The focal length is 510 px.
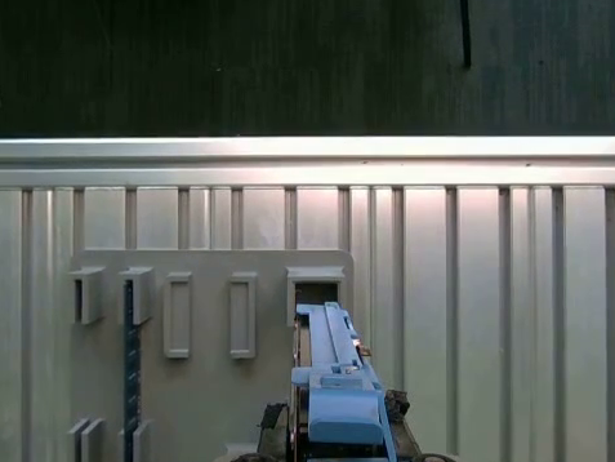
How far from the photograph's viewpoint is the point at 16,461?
0.381 meters

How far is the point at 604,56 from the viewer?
1207 millimetres

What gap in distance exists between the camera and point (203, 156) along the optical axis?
37.6 centimetres

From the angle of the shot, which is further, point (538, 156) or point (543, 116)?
point (543, 116)

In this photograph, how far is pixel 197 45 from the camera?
118.5cm

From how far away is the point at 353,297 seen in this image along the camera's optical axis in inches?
14.81

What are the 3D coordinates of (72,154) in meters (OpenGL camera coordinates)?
(-0.175, 0.057, -0.375)

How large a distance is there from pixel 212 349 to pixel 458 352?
181 millimetres

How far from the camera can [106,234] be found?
1.235 ft

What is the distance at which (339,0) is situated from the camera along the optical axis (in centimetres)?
118.7

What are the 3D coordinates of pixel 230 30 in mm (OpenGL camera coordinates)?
(-183, 475, -1185)

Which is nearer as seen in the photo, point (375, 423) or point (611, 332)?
point (375, 423)

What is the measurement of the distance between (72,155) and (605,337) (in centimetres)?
41.8

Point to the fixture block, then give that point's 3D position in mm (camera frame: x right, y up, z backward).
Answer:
[213,333], at (-68, -74, -370)

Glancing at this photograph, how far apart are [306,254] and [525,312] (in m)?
0.168

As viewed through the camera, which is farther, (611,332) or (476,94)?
(476,94)

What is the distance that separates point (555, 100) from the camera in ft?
3.961

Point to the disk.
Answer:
(333, 372)

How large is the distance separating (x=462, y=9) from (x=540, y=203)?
0.879 m
